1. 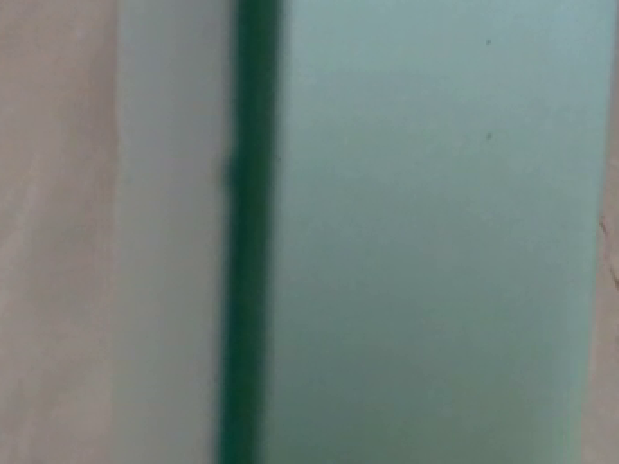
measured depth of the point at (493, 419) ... 2.1 in
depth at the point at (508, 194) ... 2.2 in
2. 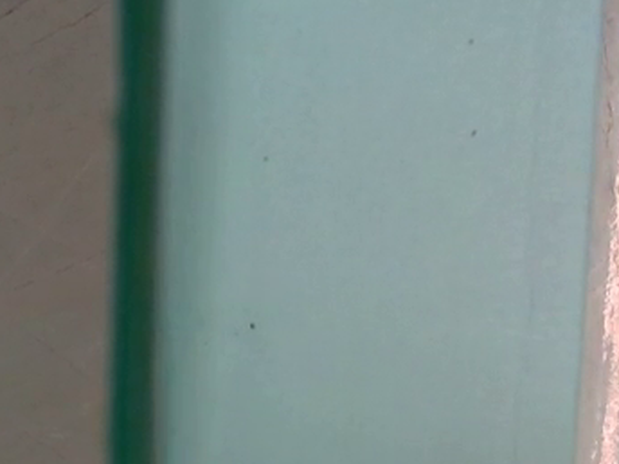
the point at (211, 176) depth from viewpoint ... 2.2 in
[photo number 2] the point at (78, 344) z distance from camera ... 6.2 in
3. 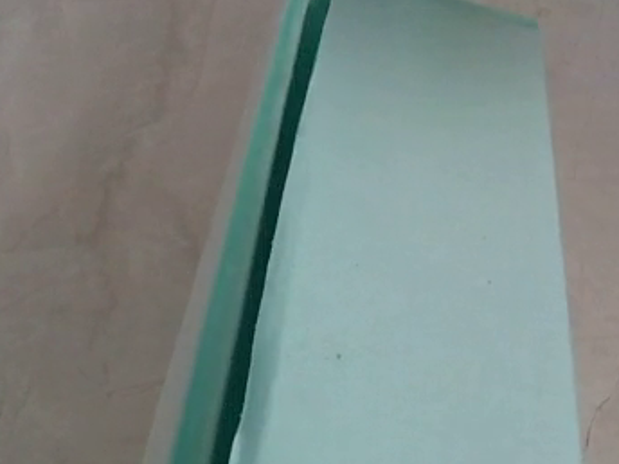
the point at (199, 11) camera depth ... 13.3 in
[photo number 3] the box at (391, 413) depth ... 2.7 in
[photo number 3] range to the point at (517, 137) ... 3.9 in
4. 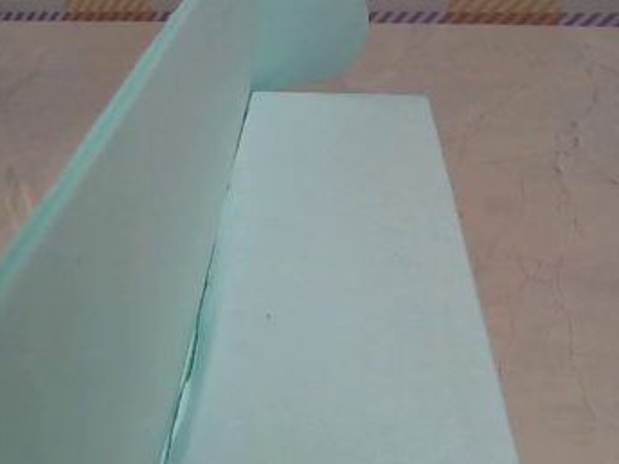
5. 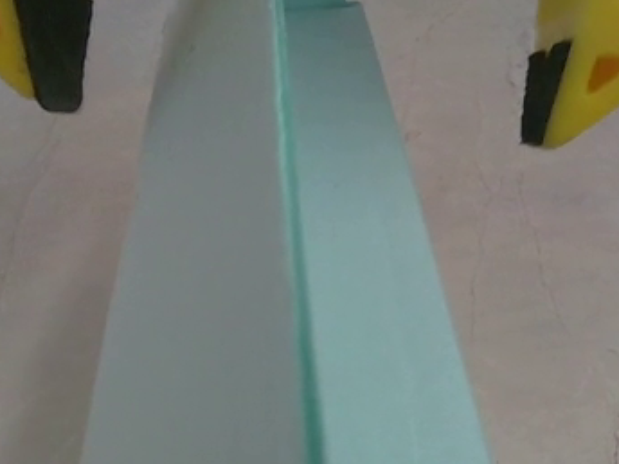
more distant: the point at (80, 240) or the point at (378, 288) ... the point at (80, 240)
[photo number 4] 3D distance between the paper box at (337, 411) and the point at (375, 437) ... 0.2 in
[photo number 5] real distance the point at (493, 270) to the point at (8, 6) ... 6.8 in
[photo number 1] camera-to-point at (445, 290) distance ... 2.1 in
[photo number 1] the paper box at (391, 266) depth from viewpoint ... 2.0 in
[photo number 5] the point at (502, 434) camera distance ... 7.2 in
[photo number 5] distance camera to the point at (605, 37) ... 3.8 in
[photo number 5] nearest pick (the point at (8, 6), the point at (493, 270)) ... the point at (8, 6)
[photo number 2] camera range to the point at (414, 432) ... 2.2 in
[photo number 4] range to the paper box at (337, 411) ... 3.0 in
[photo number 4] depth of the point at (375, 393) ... 3.1 in
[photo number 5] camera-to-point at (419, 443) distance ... 2.5 in
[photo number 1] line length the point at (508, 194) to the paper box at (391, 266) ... 0.4 in
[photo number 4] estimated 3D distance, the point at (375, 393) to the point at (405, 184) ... 2.0 in
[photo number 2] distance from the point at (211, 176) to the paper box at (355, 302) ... 0.6 in
